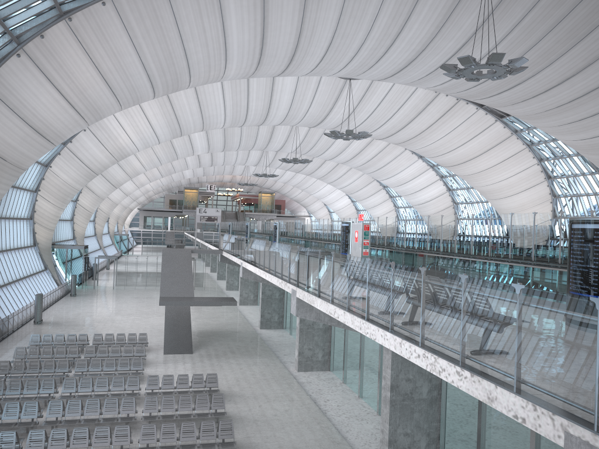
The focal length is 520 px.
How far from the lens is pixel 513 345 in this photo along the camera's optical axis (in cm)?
506

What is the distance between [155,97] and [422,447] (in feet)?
80.8

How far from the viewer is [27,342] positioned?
27.2 m

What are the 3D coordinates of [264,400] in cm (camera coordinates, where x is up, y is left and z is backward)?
(-661, 131, -1951)

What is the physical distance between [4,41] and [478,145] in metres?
41.7

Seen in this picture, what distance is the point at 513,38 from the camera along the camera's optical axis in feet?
96.8

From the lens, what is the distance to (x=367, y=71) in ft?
111

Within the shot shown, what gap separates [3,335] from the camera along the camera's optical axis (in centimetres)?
2793

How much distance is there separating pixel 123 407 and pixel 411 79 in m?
27.9

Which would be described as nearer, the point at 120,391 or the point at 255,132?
the point at 120,391

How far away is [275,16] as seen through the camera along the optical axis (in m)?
26.1

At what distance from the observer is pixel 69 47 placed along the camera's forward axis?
23488 mm

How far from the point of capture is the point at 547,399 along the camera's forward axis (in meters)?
4.58

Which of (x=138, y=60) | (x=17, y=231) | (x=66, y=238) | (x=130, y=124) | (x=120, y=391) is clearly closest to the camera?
(x=120, y=391)

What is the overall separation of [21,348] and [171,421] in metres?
9.75

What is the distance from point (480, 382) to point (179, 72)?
26213 millimetres

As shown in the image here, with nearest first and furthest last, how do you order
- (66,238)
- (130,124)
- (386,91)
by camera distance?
1. (130,124)
2. (386,91)
3. (66,238)

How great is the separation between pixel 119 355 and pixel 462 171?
4271cm

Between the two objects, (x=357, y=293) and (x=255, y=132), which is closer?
(x=357, y=293)

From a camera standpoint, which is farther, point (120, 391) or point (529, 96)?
point (529, 96)

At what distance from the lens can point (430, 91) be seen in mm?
45363

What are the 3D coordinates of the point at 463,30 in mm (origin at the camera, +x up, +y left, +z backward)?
(10835, -9141, -28898)

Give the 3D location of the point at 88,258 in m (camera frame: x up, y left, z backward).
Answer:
(-3.19, 19.99, -49.18)
